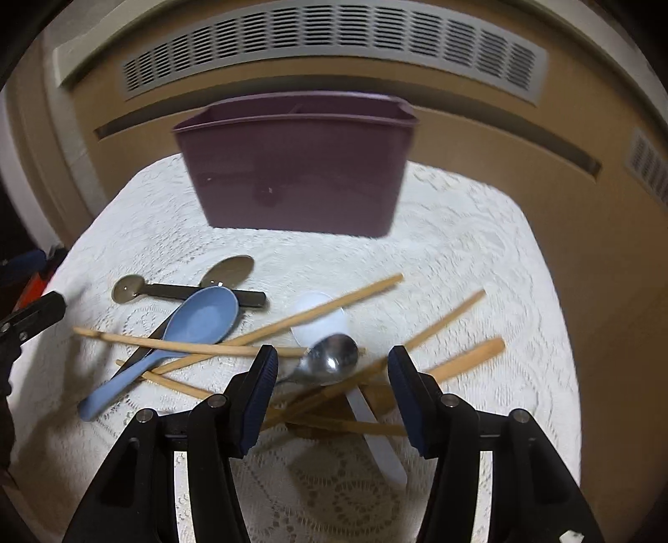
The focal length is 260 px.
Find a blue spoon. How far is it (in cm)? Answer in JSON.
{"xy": [207, 315], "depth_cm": 15.3}
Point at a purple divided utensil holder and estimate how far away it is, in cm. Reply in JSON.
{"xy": [318, 161], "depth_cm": 16.4}
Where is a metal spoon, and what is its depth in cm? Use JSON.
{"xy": [330, 361], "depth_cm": 13.1}
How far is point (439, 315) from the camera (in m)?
0.171
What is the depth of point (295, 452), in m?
0.119
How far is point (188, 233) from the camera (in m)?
0.224
